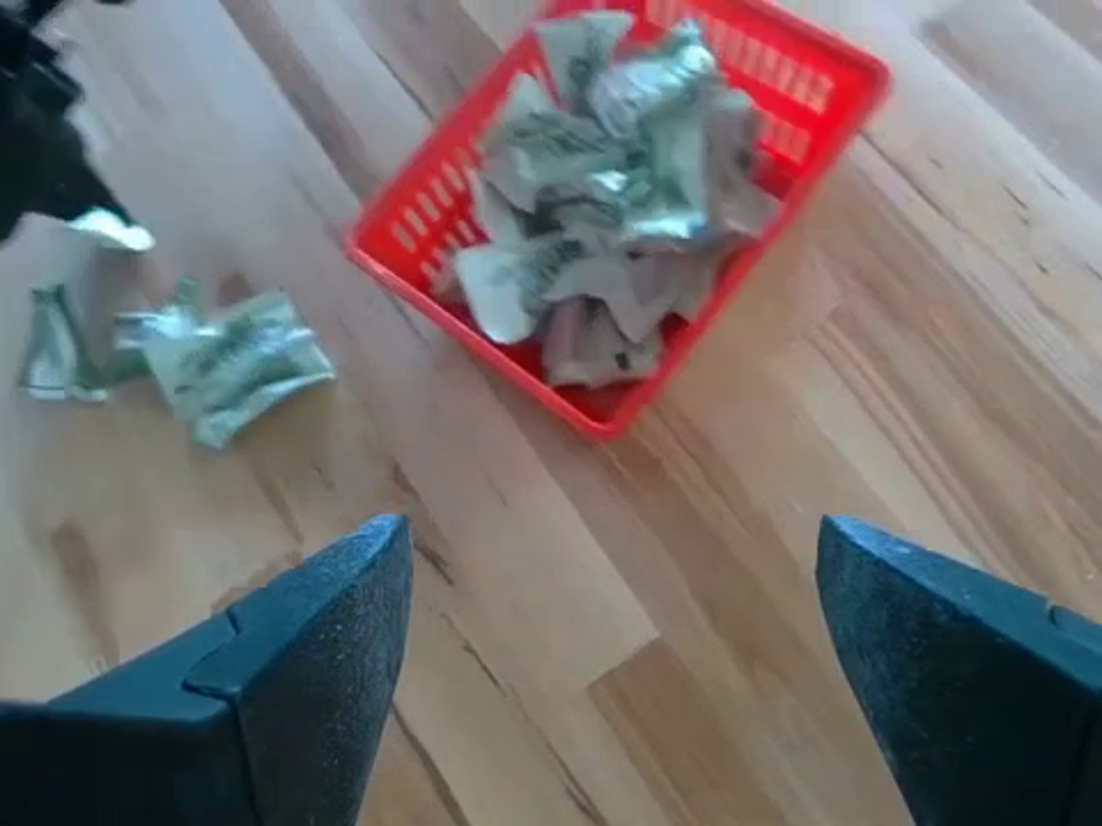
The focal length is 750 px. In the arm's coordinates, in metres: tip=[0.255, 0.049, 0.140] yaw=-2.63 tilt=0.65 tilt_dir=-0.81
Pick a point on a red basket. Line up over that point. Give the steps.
Red basket: at (813, 81)
Going straight down, the gripper lands at: (672, 587)
Offset right in the picture ≈ 0.056 m
Offset up in the picture ≈ 0.166 m
Picture right, in the arm's axes = (cos(yaw), sin(yaw)) = (cos(-2.63), sin(-2.63)) = (-0.872, -0.490)
Picture up, in the arm's axes = (-sin(yaw), cos(yaw)) = (0.490, -0.872)
Move = offset right × picture right + offset up × picture up = 0.056 × (-0.872, -0.490) + 0.166 × (0.490, -0.872) = (0.033, -0.172) m
Target = tip + move = (0.255, 0.049) + (0.033, -0.172) = (0.288, -0.123) m
Distance to move = √(0.033² + (-0.172)²) = 0.175 m
Already lined up (within 0.02 m)? 0.175 ≥ 0.02, so no
